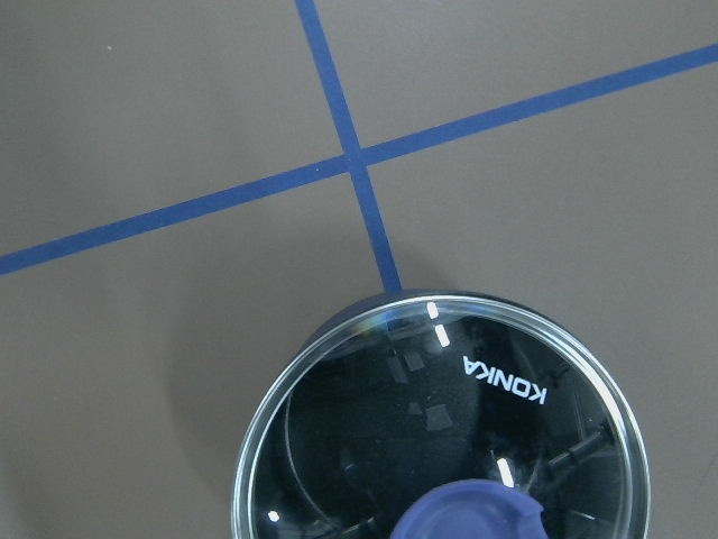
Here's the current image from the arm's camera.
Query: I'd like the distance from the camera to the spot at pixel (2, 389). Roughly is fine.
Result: Roughly 29 cm
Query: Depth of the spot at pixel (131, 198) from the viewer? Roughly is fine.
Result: Roughly 29 cm
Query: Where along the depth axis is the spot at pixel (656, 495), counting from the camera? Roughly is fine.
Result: Roughly 31 cm
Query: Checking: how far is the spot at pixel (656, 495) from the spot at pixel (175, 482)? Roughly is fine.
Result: Roughly 29 cm
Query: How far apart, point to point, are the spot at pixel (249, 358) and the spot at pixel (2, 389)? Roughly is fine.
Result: Roughly 14 cm
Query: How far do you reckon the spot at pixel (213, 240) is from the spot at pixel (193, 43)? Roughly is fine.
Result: Roughly 11 cm
